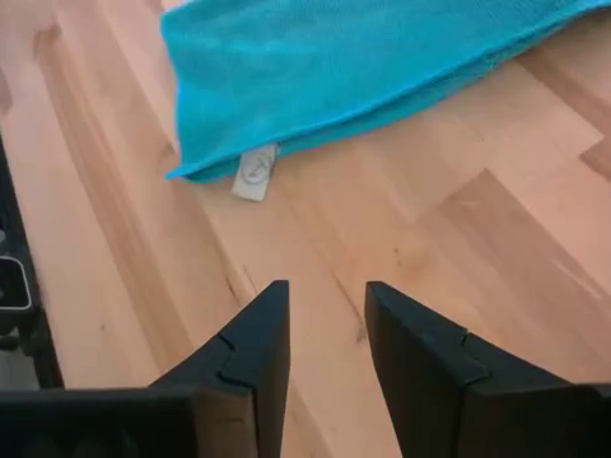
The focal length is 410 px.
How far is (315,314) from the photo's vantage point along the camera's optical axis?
0.209m

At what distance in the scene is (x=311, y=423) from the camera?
19.6 cm

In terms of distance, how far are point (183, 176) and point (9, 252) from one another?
16.5 centimetres

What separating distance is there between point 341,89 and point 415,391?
190 mm

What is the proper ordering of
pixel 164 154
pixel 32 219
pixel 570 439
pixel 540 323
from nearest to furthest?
pixel 570 439 < pixel 540 323 < pixel 164 154 < pixel 32 219

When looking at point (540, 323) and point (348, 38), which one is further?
point (348, 38)

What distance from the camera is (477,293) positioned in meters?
0.183

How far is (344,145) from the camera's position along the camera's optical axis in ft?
0.740

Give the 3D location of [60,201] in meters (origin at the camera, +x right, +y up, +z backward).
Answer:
(-0.184, 0.021, -0.305)

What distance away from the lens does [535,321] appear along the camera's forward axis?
0.564ft

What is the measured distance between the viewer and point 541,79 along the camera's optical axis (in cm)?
19.4

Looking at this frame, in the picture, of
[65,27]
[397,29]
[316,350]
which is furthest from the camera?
[65,27]

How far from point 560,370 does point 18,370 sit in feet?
1.052

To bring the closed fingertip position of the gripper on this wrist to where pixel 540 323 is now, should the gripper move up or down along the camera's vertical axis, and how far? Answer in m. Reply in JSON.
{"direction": "down", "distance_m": 0.021}

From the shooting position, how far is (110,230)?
277mm

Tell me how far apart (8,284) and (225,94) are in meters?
0.191

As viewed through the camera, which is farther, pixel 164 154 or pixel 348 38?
pixel 164 154

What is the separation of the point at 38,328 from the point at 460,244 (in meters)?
0.274

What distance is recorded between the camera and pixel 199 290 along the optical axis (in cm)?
23.8

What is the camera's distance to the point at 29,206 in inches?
12.53

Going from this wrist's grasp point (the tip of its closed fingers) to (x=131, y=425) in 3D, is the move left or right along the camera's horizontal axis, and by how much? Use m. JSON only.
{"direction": "left", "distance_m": 0.023}

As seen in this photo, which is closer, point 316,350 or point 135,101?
point 316,350

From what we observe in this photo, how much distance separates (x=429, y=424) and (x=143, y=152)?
0.266 meters

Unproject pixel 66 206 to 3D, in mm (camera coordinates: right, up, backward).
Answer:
(-176, 16, -301)

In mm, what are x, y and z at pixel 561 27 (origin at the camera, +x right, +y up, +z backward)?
(120, 95, -194)

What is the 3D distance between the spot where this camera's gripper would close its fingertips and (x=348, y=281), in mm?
98

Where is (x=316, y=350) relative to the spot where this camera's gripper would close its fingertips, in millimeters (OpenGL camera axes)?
(-3, -42, -94)
